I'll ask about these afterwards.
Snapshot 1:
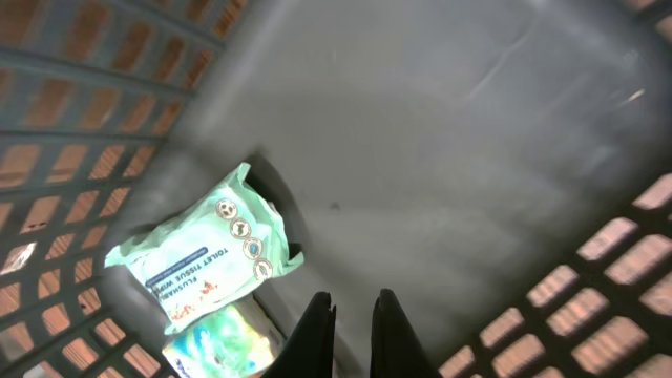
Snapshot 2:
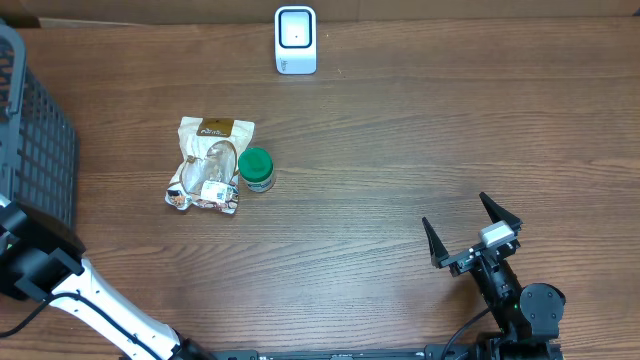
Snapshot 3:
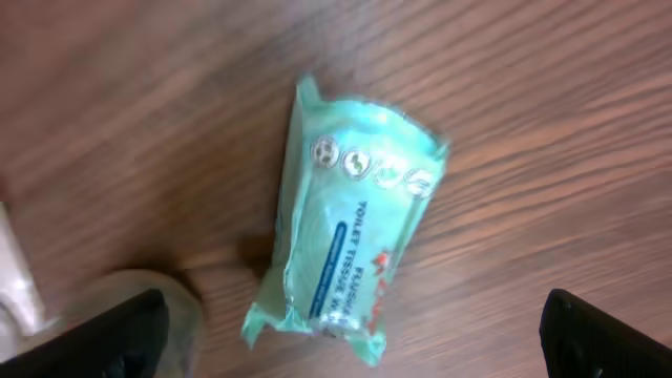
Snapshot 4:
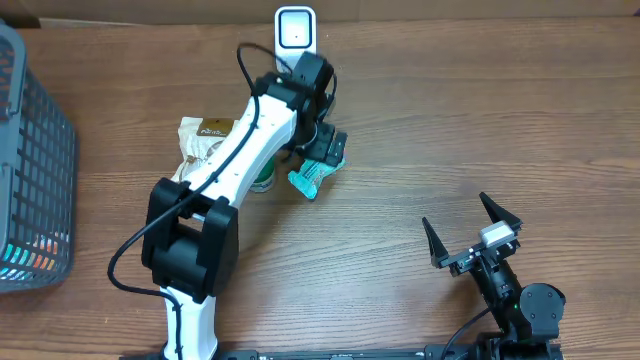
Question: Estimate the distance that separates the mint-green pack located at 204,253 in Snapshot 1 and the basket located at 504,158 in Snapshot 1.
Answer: 195 millimetres

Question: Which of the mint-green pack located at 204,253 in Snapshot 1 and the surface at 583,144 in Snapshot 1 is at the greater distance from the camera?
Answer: The mint-green pack located at 204,253 in Snapshot 1 is deeper.

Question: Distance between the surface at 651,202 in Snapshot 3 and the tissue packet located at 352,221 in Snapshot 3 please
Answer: I'd say 176 millimetres.

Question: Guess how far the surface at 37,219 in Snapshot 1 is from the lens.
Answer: It's roughly 186 millimetres from the lens.

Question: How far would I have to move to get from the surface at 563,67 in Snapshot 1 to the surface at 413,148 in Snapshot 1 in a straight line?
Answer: Somewhere around 92 millimetres.

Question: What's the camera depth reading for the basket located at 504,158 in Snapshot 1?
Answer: Around 200 millimetres.

